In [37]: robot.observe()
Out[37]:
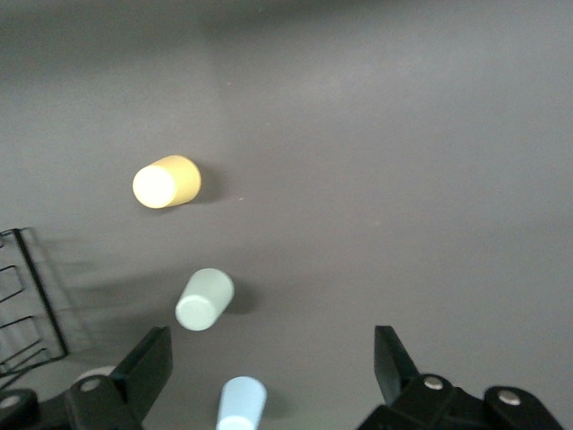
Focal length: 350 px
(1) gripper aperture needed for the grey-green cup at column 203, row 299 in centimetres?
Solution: 6.7 centimetres
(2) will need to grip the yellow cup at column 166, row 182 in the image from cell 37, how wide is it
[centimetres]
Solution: 6.8 centimetres
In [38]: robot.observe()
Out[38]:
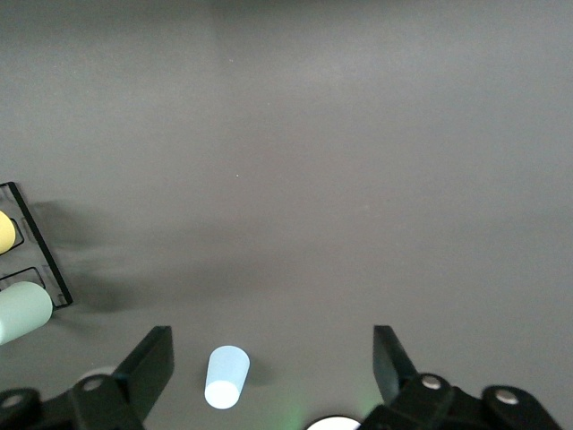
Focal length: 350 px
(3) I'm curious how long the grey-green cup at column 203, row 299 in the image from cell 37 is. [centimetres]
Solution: 10.5 centimetres
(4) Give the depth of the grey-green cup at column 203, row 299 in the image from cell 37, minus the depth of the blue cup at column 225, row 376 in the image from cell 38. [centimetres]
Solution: -7.8 centimetres
